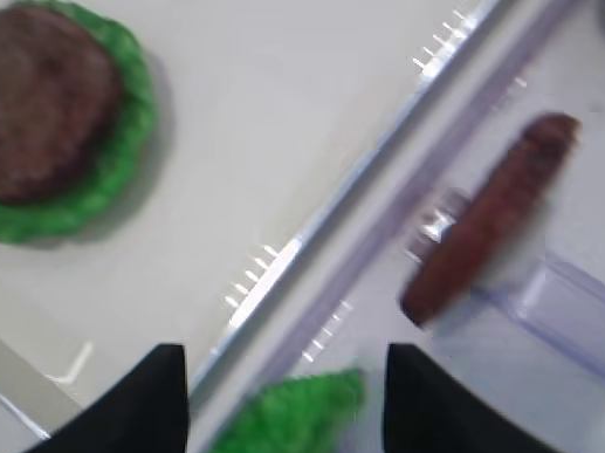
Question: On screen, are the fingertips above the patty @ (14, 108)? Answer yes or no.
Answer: no

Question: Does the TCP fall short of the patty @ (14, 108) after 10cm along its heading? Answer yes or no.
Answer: yes

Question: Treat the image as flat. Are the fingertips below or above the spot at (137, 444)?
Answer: above

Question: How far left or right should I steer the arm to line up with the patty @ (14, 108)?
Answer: 11.6cm to the left

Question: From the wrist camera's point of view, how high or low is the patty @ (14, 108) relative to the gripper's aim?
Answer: 3.9cm up

